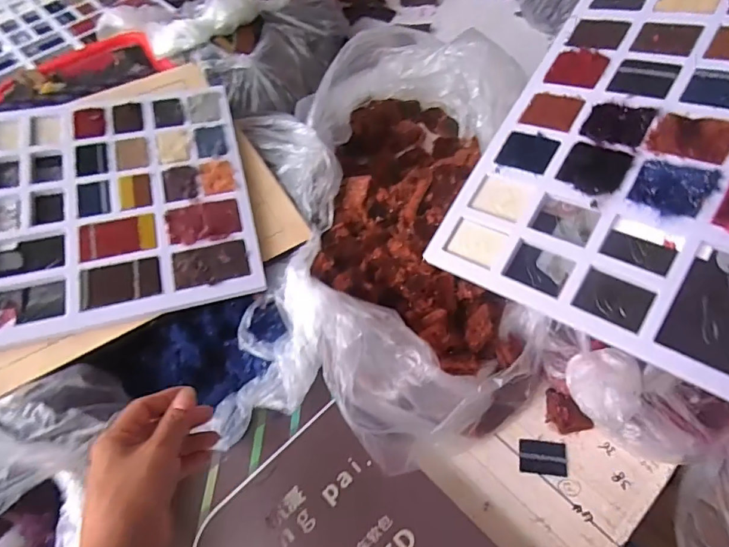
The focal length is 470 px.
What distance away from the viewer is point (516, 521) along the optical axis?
19.83 inches

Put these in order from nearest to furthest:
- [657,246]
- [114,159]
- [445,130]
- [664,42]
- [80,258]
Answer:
1. [657,246]
2. [664,42]
3. [80,258]
4. [114,159]
5. [445,130]

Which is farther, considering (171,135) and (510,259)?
(171,135)

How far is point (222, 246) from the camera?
23.94 inches

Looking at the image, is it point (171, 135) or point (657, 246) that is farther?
point (171, 135)

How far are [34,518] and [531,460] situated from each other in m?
0.51

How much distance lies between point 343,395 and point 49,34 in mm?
1123

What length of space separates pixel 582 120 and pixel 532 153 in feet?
0.17

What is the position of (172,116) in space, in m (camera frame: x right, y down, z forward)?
(-0.273, -0.225, 0.700)

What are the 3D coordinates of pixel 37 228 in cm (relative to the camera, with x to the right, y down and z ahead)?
(-40.6, -5.6, 62.3)

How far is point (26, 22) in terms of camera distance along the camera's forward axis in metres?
1.13

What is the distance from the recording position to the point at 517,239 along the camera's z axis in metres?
0.42

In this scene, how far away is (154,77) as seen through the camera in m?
0.77

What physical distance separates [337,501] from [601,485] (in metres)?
0.29

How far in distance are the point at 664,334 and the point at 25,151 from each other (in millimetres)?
778

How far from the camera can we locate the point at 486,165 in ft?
1.53

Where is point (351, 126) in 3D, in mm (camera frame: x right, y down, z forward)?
(-19, -254, 824)

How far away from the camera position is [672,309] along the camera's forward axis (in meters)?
0.34

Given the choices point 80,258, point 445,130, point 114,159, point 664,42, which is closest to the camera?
point 664,42

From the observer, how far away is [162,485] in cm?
38.0

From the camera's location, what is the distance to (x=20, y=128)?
0.68 meters

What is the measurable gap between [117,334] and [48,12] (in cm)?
98.8

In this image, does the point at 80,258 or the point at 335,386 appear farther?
the point at 80,258
